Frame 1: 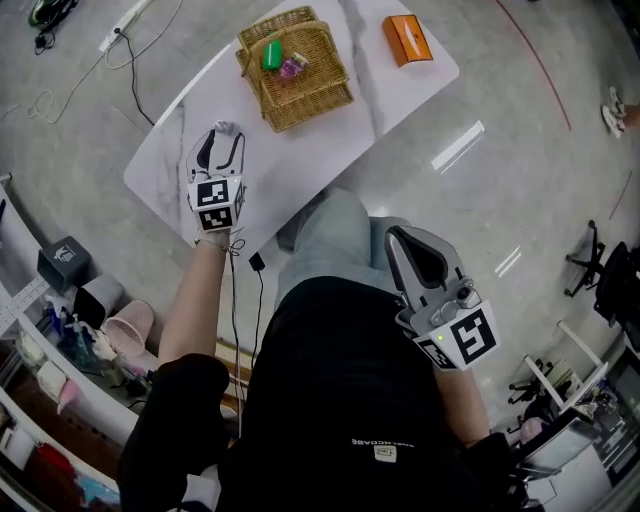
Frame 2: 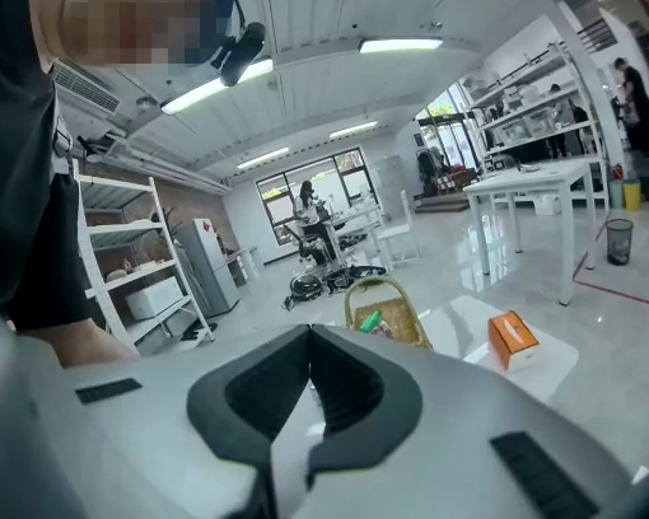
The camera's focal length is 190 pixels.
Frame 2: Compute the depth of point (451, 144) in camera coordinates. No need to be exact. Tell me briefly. That's 4.4 m.
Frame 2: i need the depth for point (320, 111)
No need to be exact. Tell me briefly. 3.1 m from the camera.
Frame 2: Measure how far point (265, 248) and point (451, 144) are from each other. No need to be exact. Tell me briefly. approx 6.0 m
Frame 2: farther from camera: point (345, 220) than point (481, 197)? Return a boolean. False
